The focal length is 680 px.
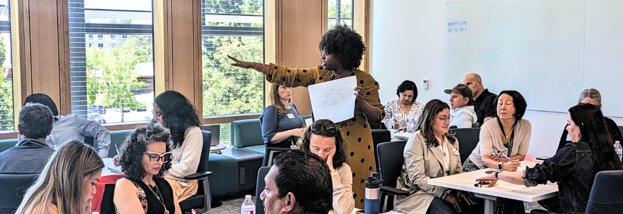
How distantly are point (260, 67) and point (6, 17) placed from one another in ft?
12.3

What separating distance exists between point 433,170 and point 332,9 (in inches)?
195

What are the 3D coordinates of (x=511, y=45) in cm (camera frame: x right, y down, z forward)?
(228, -70, 774)

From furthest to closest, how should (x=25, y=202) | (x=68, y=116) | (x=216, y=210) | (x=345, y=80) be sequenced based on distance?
(x=216, y=210)
(x=68, y=116)
(x=345, y=80)
(x=25, y=202)

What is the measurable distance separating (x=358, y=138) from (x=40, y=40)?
4.05 meters

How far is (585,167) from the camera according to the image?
12.7 feet

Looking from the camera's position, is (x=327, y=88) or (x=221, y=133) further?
(x=221, y=133)

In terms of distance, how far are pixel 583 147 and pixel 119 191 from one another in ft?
8.53

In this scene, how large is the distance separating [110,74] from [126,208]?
4.31 m

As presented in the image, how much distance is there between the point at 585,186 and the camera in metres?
3.89

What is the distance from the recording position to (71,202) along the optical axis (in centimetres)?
254

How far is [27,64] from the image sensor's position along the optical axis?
671 centimetres

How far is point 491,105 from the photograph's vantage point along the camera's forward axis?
271 inches

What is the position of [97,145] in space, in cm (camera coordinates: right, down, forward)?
(-178, 32, 562)

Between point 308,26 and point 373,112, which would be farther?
point 308,26

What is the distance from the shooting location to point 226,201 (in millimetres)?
7207

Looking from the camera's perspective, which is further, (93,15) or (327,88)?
(93,15)

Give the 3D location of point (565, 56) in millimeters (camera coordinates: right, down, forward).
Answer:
(2716, -535, 7254)

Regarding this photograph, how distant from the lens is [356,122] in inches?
163

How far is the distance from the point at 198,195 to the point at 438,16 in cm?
444

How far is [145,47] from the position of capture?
24.8 ft

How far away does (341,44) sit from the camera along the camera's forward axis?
3946 mm

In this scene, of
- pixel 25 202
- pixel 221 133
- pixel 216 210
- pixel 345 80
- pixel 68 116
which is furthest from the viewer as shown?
pixel 221 133
